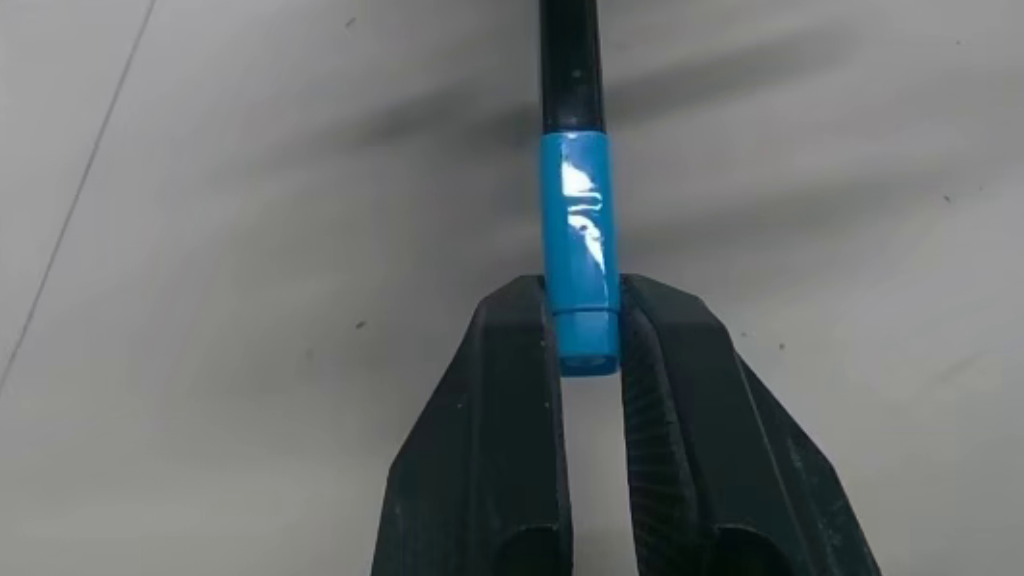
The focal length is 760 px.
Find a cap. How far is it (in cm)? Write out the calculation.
Position in the image: (578, 239)
Endpoints: (571, 132), (589, 374)
Size in the image = sqrt((589 - 571)^2 + (374 - 132)^2) = 243 px
Actual size ≈ 3.3 cm
Distance = focal length * actual size / size in the image = 760 * 3.3 / 243 = 10.3 cm
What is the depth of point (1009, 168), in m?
0.146
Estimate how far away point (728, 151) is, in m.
0.172
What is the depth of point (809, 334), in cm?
14.3
